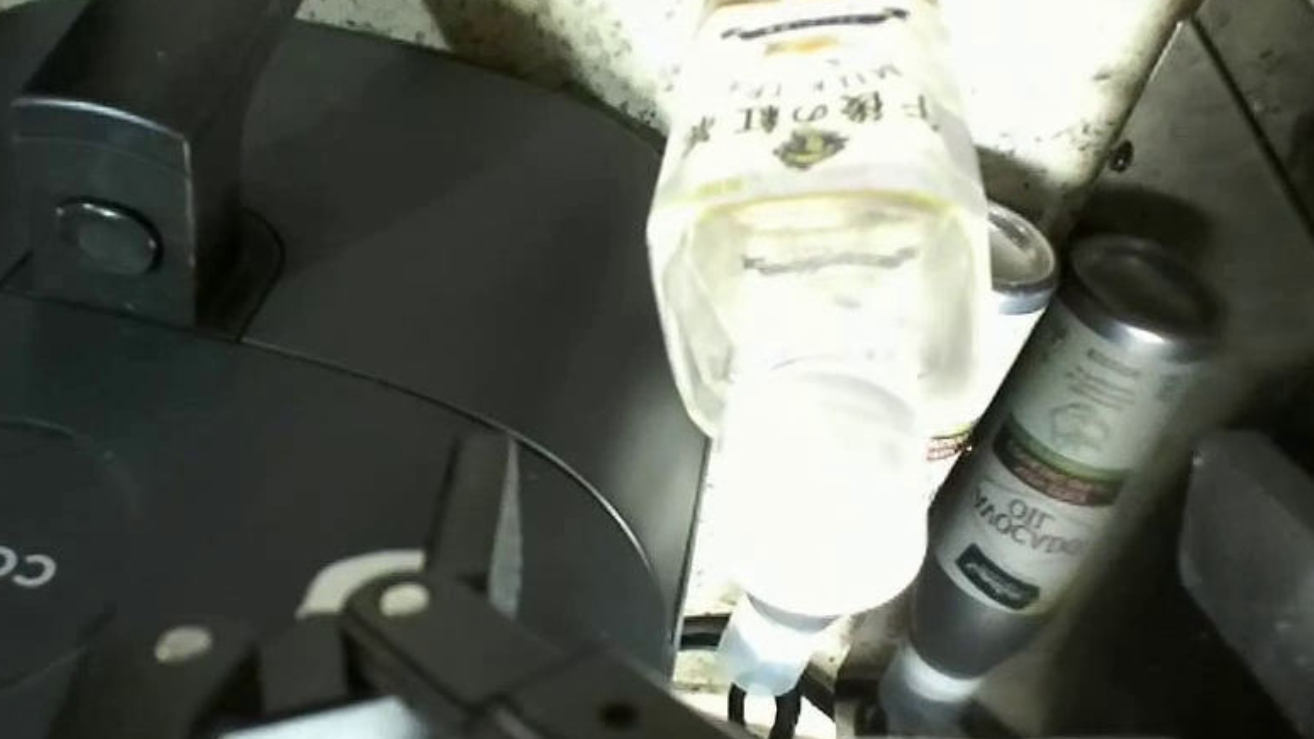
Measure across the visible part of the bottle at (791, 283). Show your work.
Actual span: about 5.8 cm
Opposite edges: (658, 303), (987, 255)
Apparent span = sqrt((987 - 658)^2 + (303 - 255)^2) = 332 px
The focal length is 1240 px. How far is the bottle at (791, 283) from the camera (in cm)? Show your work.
Distance from the camera = focal length * actual span / apparent span = 1240 * 5.8 / 332 = 21.7 cm
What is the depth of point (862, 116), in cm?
22.4
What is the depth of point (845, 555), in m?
0.20
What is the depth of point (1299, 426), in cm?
23.3
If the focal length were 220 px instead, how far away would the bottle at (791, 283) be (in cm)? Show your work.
Distance from the camera = focal length * actual span / apparent span = 220 * 5.8 / 332 = 3.8 cm
